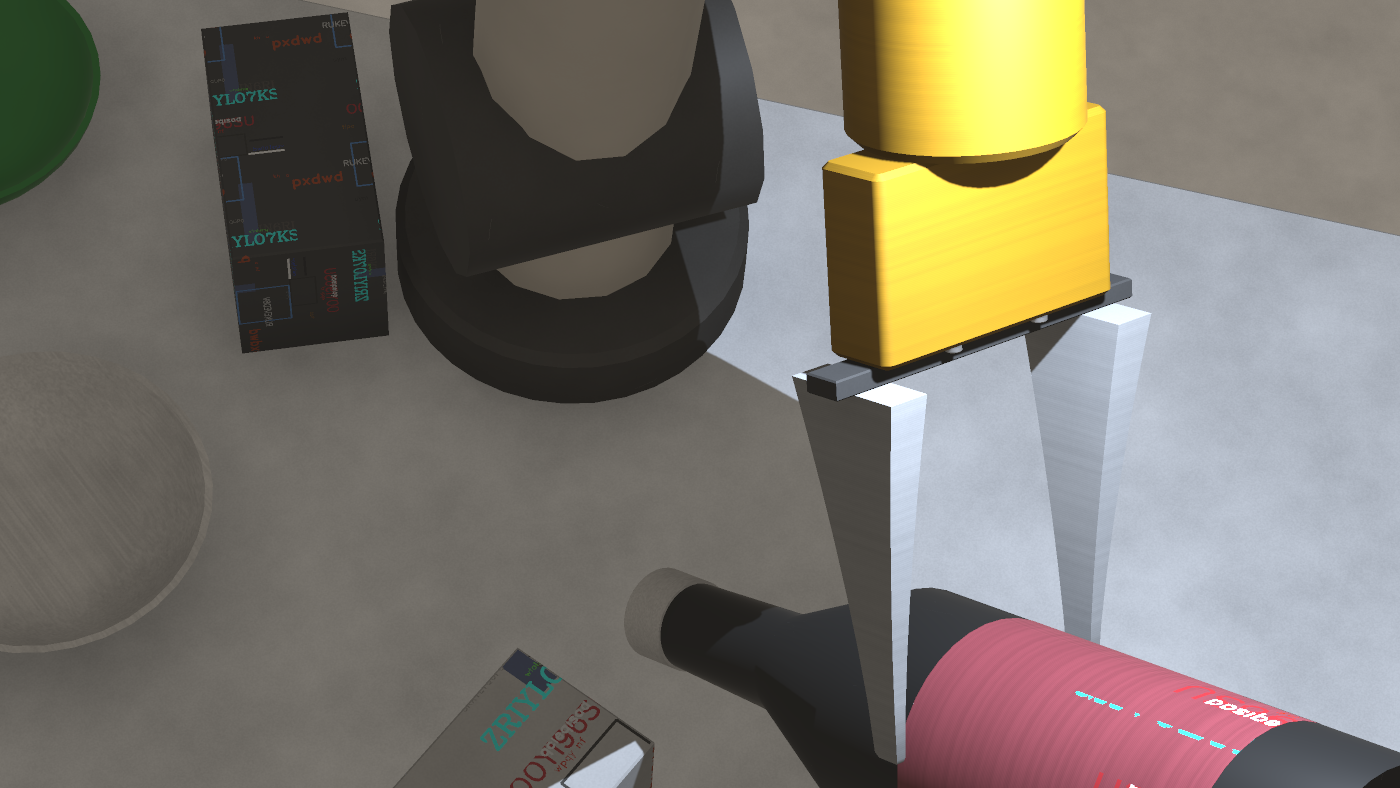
Give the 3D distance separating the bottle at [988, 700] and the box at [296, 182].
Answer:
about 0.53 m
Tell me the distance from the viewpoint to the bottle at [988, 700].
Answer:
about 1.12 m
What's the depth of the box at [296, 182] in this frame?
Answer:
about 1.56 m
Which of the point at [57, 88] and the point at [842, 233] is at the front, depth-wise?
Answer:
the point at [842, 233]
